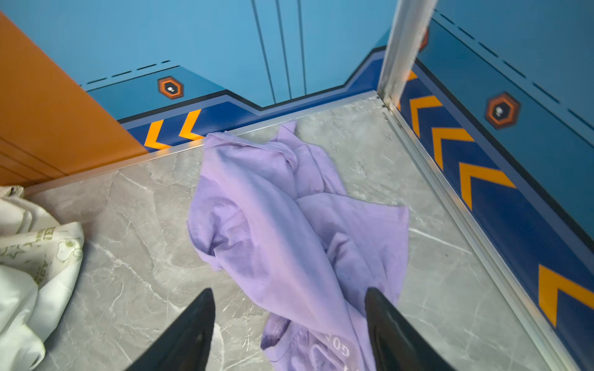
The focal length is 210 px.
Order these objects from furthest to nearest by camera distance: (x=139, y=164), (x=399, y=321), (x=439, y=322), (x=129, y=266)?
(x=139, y=164)
(x=129, y=266)
(x=439, y=322)
(x=399, y=321)

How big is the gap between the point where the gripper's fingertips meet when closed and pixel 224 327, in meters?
0.26

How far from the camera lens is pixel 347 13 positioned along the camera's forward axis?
364 millimetres

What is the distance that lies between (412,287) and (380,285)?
41 millimetres

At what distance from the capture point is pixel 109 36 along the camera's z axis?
0.31 m

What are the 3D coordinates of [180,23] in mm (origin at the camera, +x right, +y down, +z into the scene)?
(-170, -225, 322)

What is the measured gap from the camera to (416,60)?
16.08 inches

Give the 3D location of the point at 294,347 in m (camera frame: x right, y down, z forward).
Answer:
(0.006, 0.205, 0.270)

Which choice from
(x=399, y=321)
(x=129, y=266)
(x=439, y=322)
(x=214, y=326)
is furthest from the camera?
(x=129, y=266)

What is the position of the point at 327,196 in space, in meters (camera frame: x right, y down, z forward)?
(0.063, 0.028, 0.354)

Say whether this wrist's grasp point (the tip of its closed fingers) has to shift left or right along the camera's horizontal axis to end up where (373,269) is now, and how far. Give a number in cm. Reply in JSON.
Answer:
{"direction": "right", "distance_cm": 12.1}

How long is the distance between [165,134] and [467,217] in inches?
24.37

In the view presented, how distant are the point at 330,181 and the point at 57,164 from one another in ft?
1.99

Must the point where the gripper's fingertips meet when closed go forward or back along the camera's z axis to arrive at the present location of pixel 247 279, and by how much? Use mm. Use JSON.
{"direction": "forward", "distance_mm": 187}

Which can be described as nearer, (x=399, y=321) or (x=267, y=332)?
(x=399, y=321)

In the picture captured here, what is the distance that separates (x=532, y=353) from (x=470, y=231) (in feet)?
0.46

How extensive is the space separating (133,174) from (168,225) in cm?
15.9

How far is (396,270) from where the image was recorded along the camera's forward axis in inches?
11.69

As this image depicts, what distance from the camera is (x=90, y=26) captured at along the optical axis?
300 millimetres

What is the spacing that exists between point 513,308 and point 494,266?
48mm

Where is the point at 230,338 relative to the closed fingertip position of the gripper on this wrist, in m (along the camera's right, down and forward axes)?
(-0.079, 0.152, 0.188)

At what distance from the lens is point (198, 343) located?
7.8cm

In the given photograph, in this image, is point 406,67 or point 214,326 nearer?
point 214,326

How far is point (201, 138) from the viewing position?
0.50m

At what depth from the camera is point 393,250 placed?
0.31 metres

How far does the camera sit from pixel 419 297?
0.911ft

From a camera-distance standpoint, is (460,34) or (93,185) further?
(93,185)
